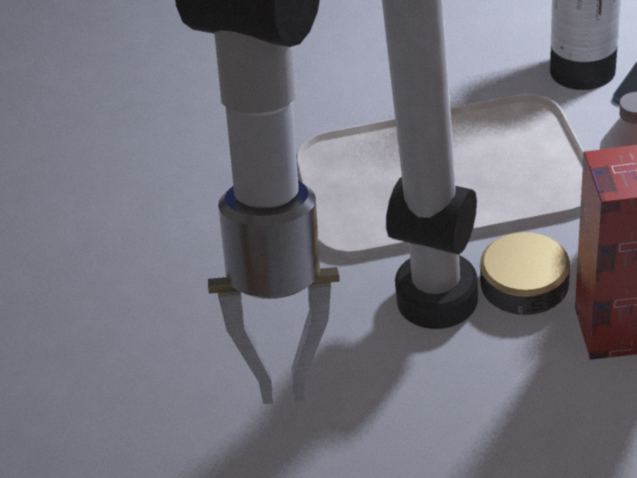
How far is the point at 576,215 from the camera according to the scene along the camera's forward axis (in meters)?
1.195

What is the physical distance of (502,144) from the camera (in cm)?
128.5

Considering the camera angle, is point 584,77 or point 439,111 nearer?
point 439,111

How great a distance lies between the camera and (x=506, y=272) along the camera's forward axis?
1100 mm

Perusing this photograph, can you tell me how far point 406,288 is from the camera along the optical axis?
43.32 inches

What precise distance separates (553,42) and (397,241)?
33.1cm

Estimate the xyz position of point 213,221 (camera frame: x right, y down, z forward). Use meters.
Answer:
(-0.113, -0.018, 1.252)

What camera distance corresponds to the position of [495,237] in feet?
3.892

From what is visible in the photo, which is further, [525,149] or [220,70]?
[525,149]

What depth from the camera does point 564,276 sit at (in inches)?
42.99

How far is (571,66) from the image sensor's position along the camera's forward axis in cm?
132.6

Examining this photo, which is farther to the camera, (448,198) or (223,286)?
(448,198)

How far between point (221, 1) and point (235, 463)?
0.494 meters

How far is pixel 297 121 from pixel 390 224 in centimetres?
35.6

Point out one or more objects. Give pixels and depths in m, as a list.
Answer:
- tray [490, 159]: 1.269 m

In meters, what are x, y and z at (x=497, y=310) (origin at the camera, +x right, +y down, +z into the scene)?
(0.171, 0.068, 1.114)

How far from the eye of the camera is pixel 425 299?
1.087 metres

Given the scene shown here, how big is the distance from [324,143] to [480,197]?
20.0 cm
